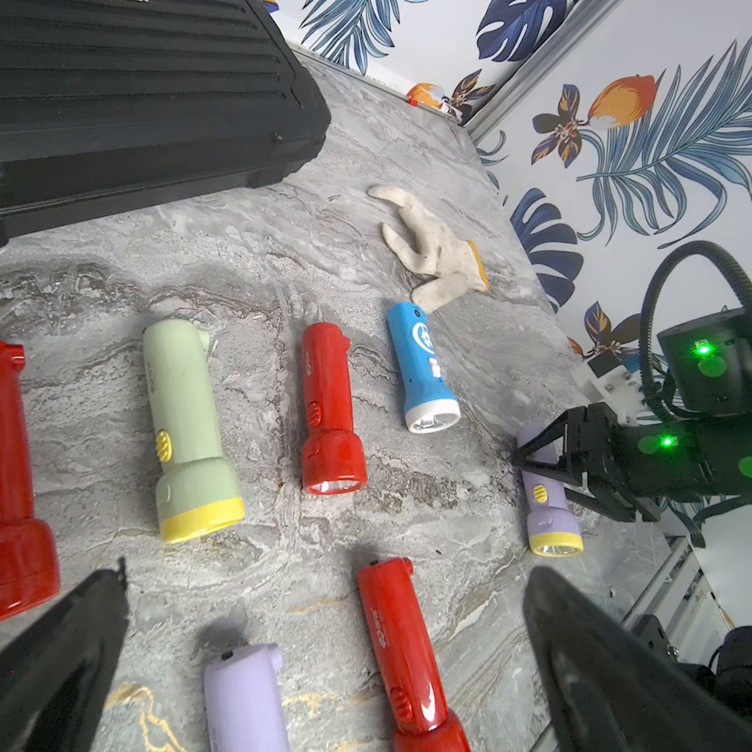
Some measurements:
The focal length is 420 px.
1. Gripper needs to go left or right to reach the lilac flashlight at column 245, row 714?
Going by the photo, left.
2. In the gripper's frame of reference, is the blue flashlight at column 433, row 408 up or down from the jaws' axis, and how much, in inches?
Move 4.3 in down.
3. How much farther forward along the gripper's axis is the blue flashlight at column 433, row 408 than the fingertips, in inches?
Still 9.3 in.
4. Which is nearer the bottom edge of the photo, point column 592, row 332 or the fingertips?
The fingertips are nearer the bottom of the photo than point column 592, row 332.
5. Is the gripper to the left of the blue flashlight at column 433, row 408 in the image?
Yes
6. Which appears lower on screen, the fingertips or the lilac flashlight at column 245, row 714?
In the shot, the lilac flashlight at column 245, row 714 appears lower than the fingertips.
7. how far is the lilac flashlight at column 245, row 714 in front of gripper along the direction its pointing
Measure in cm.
Estimated 4.8 cm.
